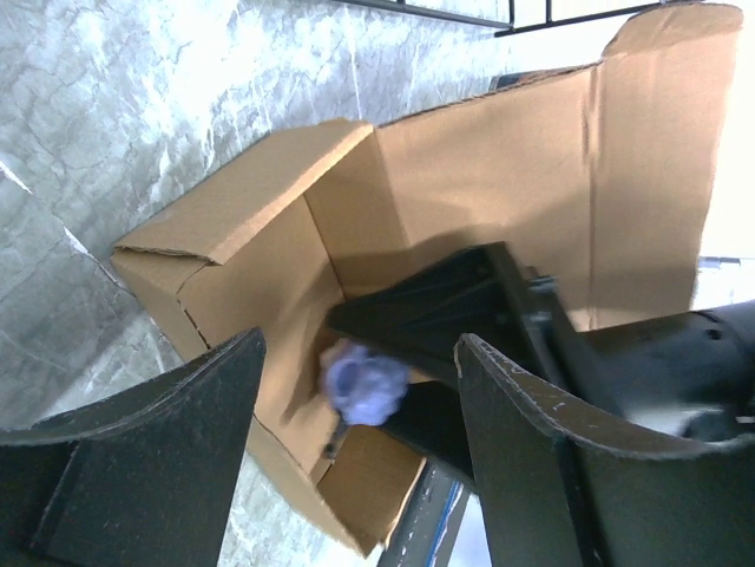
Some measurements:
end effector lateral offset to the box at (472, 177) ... Right: 47 millimeters.
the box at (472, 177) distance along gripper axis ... 84 millimeters.
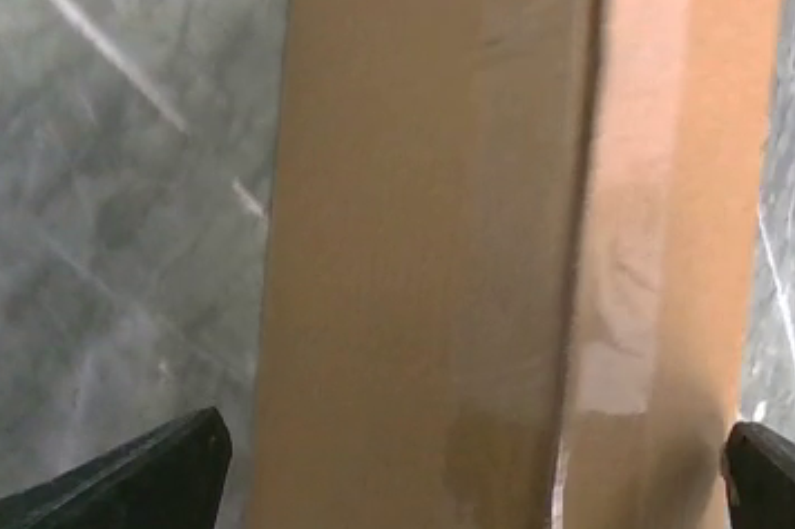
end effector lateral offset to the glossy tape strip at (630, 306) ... Right: 25 millimeters.
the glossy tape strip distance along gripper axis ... 8 millimeters.
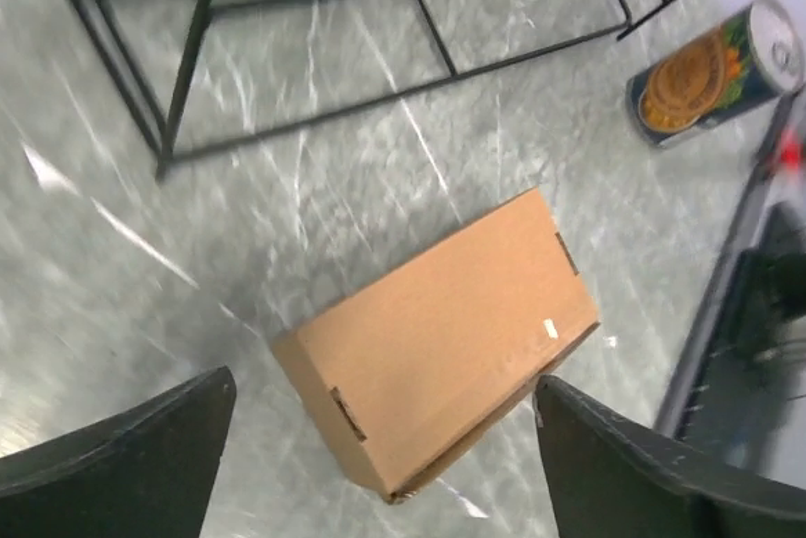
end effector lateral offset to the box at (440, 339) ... Right: 24 millimeters.
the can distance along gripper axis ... 328 millimeters.
